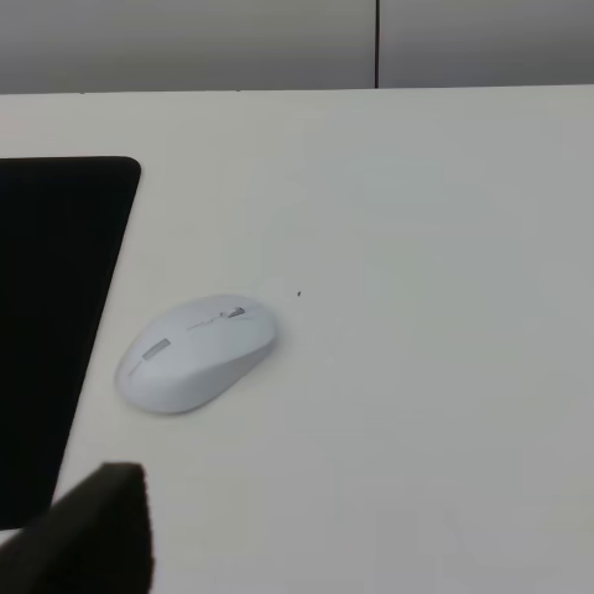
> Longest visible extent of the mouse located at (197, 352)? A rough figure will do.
That's around 10 centimeters.
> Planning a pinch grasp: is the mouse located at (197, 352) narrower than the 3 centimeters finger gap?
No
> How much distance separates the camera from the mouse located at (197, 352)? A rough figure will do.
It's roughly 45 centimeters from the lens.
